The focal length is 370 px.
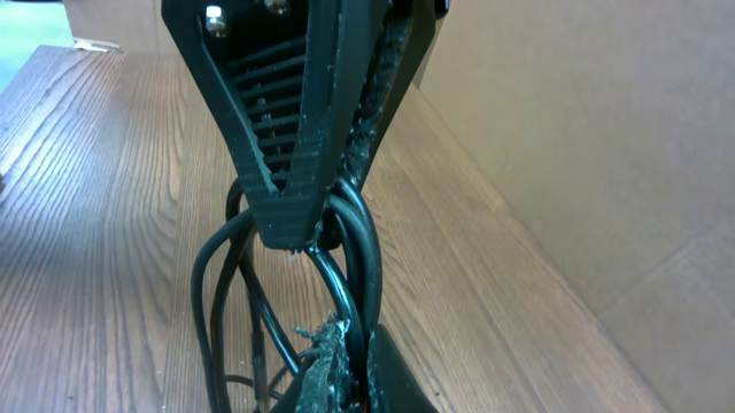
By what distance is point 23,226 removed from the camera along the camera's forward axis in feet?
1.383

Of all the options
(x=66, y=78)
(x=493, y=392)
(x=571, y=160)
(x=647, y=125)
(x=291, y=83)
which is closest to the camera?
(x=291, y=83)

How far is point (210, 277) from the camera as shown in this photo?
0.429 meters

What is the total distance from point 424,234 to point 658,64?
1.184 ft

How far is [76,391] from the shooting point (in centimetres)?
31.8

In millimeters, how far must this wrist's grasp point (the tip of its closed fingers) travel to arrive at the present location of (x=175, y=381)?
328

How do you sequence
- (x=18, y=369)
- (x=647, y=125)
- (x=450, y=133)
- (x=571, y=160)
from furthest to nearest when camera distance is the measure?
(x=450, y=133) → (x=571, y=160) → (x=647, y=125) → (x=18, y=369)

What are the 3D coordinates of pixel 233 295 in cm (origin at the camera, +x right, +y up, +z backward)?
(-14.7, -10.3, -41.8)

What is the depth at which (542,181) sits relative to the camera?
60.7cm

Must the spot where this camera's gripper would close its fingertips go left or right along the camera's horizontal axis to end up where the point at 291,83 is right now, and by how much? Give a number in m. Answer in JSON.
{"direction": "left", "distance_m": 0.019}

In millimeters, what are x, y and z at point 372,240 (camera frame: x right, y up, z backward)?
(2, -9, -98)

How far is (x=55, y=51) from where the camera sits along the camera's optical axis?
709 millimetres

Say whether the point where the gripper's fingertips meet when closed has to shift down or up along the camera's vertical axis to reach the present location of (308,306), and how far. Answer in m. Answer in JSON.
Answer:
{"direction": "down", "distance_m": 0.083}

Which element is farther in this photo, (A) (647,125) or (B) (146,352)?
(A) (647,125)

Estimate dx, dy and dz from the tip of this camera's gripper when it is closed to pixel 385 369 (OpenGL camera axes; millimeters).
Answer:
(4, 5, 28)

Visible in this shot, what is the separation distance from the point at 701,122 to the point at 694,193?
79 millimetres

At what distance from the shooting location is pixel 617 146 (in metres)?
0.492

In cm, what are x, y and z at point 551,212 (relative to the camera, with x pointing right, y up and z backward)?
(29.8, -1.3, -59.0)

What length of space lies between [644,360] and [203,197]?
2.006ft

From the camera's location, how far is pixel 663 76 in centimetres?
44.1

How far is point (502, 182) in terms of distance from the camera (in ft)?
2.275

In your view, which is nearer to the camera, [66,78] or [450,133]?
[66,78]

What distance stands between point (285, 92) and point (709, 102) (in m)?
0.503

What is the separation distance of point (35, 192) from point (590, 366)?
0.724 meters

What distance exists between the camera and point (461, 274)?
0.522 metres

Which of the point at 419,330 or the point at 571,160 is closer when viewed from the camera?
the point at 419,330

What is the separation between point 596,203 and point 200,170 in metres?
0.574
